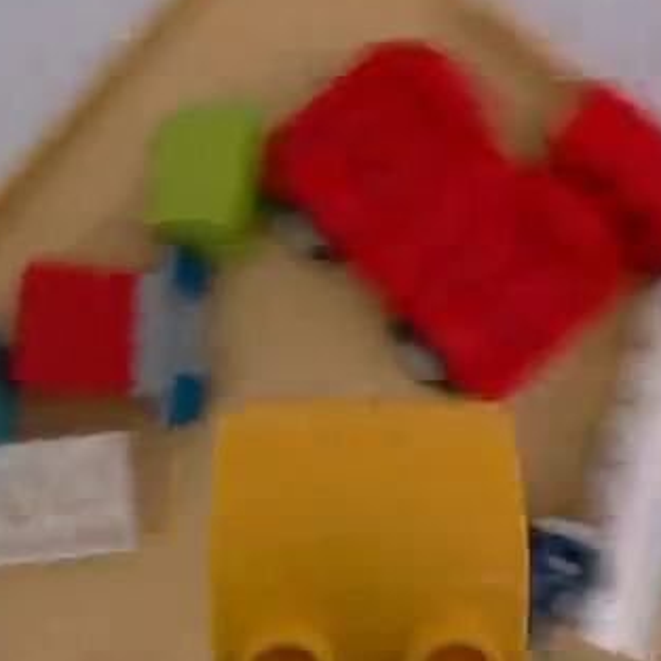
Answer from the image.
1. In a horizontally flipped copy of this photo, which side would the paler yellow block @ (x=368, y=520) be on compared with the white block @ (x=34, y=501), left or right?
a) right
b) left
b
2. If this photo were flipped horizontally, which side of the white block @ (x=34, y=501) would the paler yellow block @ (x=368, y=520) appear on, left or right?
a) left
b) right
a
3. Moving straight at a fixed speed, which of the paler yellow block @ (x=368, y=520) or the lime-green block @ (x=208, y=146) would take the camera fewer seconds to touch?
a) the paler yellow block
b) the lime-green block
a
4. Is it correct to say that the lime-green block @ (x=208, y=146) sits nearer to the camera than the paler yellow block @ (x=368, y=520)?
a) yes
b) no
b
